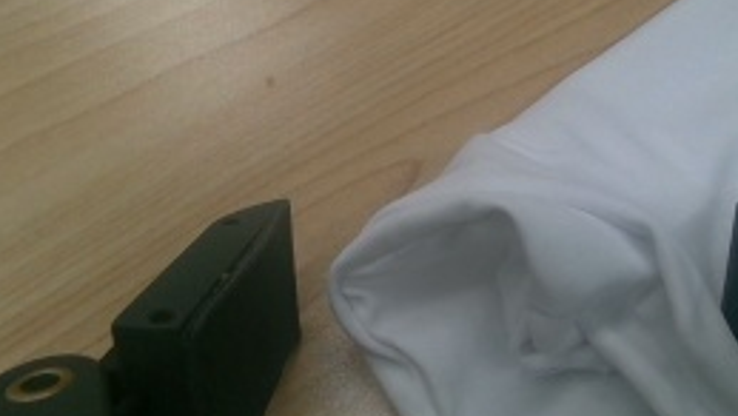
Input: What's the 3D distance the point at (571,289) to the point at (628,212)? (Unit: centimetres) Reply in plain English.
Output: approx 1.7 cm
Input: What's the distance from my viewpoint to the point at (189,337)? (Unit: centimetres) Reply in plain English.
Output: I'd say 6.6 cm.
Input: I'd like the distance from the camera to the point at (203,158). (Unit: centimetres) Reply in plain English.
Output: 12.5 cm.
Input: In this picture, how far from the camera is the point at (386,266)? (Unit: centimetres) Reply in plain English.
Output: I'd estimate 9.2 cm.
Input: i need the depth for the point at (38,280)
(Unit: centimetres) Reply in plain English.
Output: 11.6 cm, roughly.
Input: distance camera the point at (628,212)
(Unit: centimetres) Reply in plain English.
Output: About 9.1 cm.
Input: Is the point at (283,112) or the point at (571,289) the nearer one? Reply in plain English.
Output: Should be the point at (571,289).
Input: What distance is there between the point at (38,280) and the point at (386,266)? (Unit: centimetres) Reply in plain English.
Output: Just about 6.4 cm.
